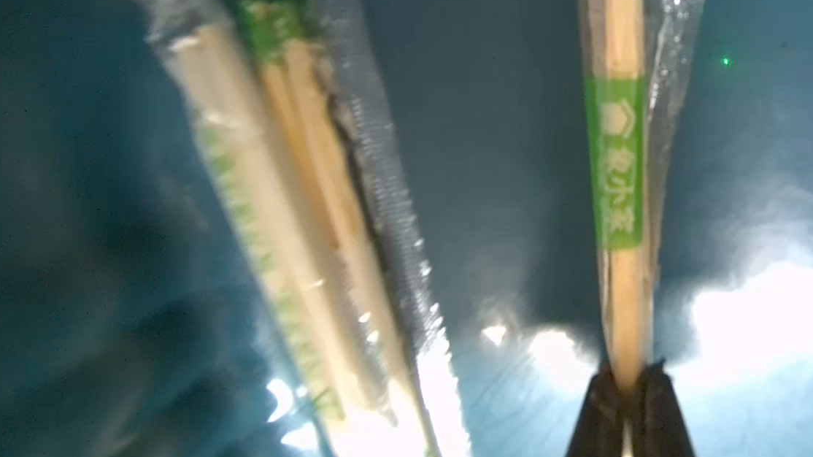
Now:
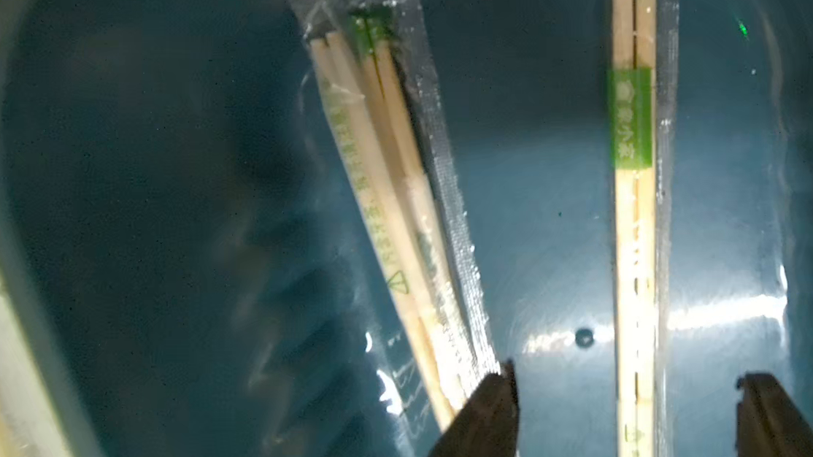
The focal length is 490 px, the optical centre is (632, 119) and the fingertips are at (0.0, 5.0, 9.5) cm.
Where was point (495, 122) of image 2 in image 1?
[481, 162]
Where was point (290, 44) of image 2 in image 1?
[136, 45]
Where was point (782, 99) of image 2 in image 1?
out of view
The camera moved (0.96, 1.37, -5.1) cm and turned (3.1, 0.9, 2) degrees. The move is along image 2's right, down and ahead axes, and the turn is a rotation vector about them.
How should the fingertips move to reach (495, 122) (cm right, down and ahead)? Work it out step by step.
Same point in image 1: (481, 162)
Lens distortion: small
Without the rotation = (481, 162) rotated by (-3.1, -0.9, -2) degrees = (474, 195)
Shift in y = 195 - 122 = 73 px
Pixels from centre = 195 - 119 = 76 px
Depth = (focal length · move down - pixels from centre · move ahead) / shift = (490 · 1.37 - 76 · (-5.1)) / 73 = (671.3 - (-387.6)) / 73 = 1058.9 / 73 = 14.5 cm
Right of the camera = (x - centre x) · depth / focal length = (495 - 632) · 14.5 / 490 = -4.1 cm
Down from the camera = (y - centre y) · depth / focal length = (122 - 119) · 14.5 / 490 = 0.1 cm
Offset = (right, down, depth) - fingertips = (-4.1, 0.1, 14.5) - (0.0, 5.0, 9.5) = (-4.1, -4.9, 5.0) cm
Between the fingers? no
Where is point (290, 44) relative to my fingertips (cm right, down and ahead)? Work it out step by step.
Same point in image 1: (136, 45)
Lens distortion: small
Without the rotation = (136, 45) rotated by (-3.1, -0.9, -2) degrees = (121, 89)
Shift in x = 121 - 290 = -169 px
Pixels from centre = 121 - 632 = -511 px
Depth = (focal length · move right - pixels from centre · move ahead) / shift = (490 · 0.96 - (-511) · (-5.1)) / (-169) = (470.4 - 2606.1) / (-169) = -2135.7 / (-169) = 12.6 cm
Right of the camera = (x - centre x) · depth / focal length = (290 - 632) · 12.6 / 490 = -8.8 cm
Down from the camera = (y - centre y) · depth / focal length = (44 - 119) · 12.6 / 490 = -1.9 cm
Offset = (right, down, depth) - fingertips = (-8.8, -1.9, 12.6) - (0.0, 5.0, 9.5) = (-8.8, -6.9, 3.1) cm
Between the fingers? no
